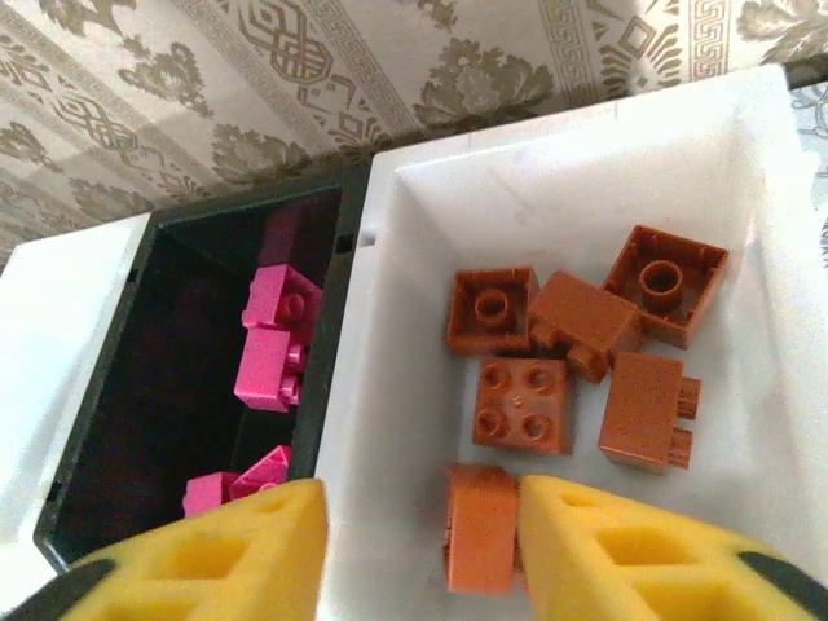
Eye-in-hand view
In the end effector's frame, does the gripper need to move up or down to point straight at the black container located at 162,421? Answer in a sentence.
In the end effector's frame, the vertical direction toward the black container located at 162,421 is down.
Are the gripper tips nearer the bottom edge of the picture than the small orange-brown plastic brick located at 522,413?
Yes.
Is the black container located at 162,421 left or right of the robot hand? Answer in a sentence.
For alignment with the black container located at 162,421, the direction of travel is left.
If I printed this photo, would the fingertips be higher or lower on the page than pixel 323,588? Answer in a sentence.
In the photo, the fingertips appear higher than pixel 323,588.
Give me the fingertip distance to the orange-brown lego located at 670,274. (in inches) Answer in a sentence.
The orange-brown lego located at 670,274 is located 5.0 in from the end effector's fingertips.
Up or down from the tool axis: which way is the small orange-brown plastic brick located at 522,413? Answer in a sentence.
For pointing at the small orange-brown plastic brick located at 522,413, the required vertical shift in the tool frame is down.
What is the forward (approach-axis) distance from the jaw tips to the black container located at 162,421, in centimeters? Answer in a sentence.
To be level with the black container located at 162,421, the gripper must still advance 10.9 cm.
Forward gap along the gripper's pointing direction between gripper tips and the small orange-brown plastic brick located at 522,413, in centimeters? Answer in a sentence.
Depth-wise, along the approach, the small orange-brown plastic brick located at 522,413 lies in front of the fingers by 7.5 cm.
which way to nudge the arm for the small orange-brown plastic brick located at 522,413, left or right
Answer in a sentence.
To center on the small orange-brown plastic brick located at 522,413, the arm must translate right.
